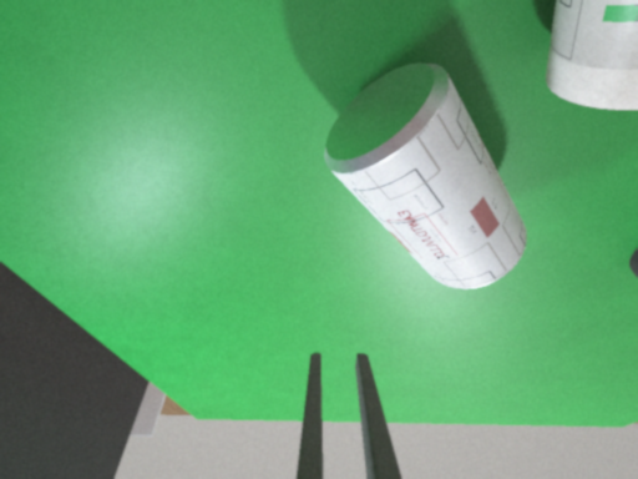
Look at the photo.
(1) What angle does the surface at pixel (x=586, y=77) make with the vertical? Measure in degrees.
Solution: around 28 deg
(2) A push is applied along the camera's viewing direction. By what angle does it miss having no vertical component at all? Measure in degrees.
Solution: around 42 deg
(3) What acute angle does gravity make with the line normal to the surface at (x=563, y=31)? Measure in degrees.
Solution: around 88 deg
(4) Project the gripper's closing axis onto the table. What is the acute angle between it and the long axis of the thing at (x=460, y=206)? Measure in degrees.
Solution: around 49 deg
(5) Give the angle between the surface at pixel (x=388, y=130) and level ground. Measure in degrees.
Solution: around 90 deg
